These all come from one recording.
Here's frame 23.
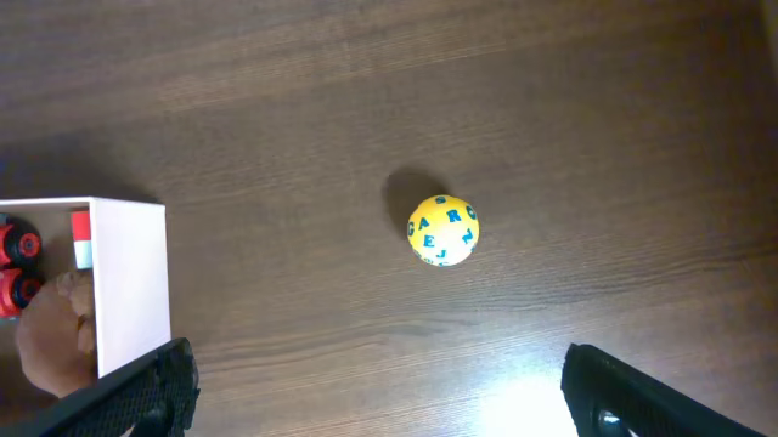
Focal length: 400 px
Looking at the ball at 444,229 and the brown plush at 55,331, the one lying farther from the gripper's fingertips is the brown plush.
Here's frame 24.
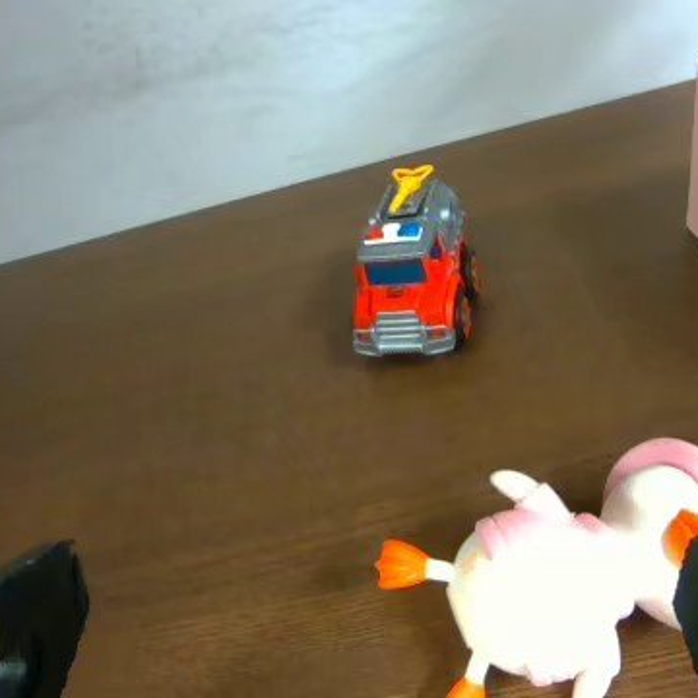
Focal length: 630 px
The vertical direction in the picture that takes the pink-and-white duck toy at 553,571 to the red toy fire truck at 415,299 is up.
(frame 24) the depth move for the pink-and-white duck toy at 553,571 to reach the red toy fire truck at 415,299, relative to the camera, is farther
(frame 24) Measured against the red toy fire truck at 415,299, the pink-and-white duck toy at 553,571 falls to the right in the image.
